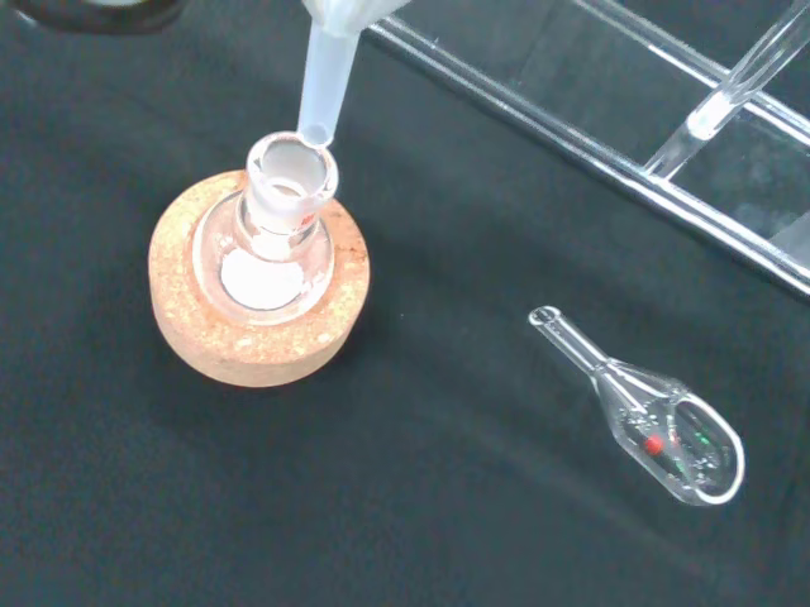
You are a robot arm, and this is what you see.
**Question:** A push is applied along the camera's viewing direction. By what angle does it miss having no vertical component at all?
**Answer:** approx. 62 deg

